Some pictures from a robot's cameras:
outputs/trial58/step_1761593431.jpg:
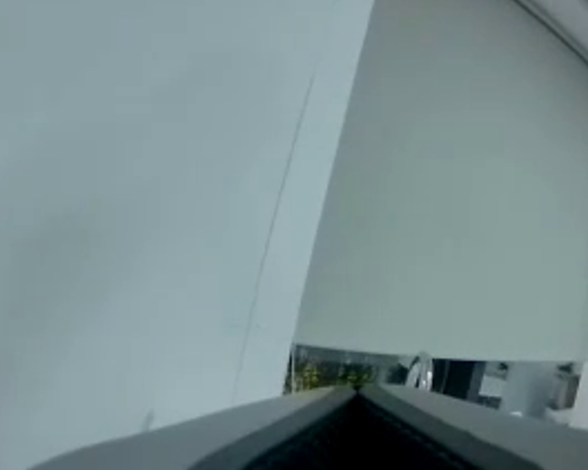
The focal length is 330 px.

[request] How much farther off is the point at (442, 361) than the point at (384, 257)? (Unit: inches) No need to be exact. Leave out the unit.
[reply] 7
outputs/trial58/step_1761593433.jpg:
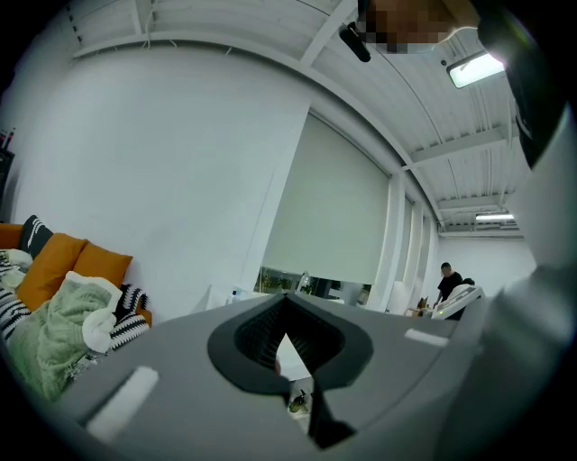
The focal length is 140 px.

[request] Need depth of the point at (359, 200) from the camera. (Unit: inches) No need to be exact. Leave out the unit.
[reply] 55
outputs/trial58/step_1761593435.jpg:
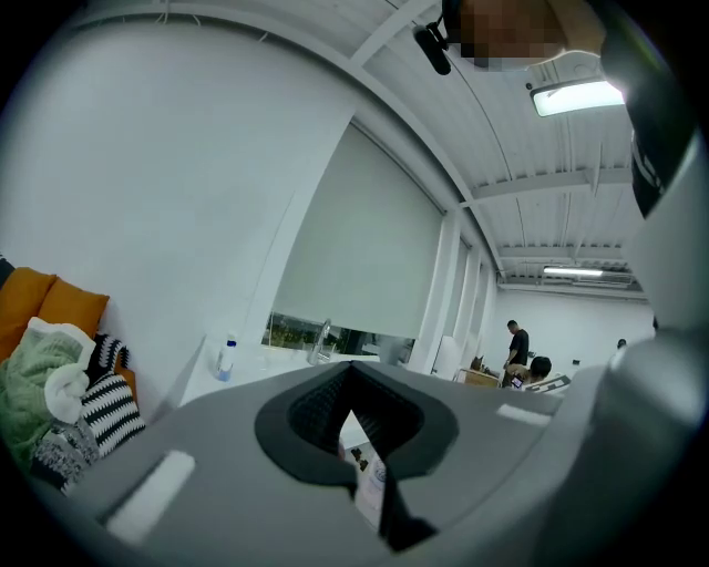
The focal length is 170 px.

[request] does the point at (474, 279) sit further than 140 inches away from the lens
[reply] No
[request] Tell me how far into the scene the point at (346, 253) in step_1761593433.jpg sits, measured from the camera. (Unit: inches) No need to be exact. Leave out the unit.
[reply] 51
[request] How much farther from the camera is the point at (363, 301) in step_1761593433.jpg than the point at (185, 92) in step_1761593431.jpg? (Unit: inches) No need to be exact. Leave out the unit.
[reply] 46
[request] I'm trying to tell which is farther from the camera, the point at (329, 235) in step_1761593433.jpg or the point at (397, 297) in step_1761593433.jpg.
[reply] point at (397, 297) in step_1761593433.jpg
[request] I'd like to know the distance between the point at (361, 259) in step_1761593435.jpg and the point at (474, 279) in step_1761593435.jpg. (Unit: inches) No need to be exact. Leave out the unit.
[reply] 94
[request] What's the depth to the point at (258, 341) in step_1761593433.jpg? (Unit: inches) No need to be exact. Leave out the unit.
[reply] 3
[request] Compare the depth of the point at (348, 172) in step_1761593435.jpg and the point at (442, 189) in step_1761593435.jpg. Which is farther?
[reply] point at (442, 189) in step_1761593435.jpg
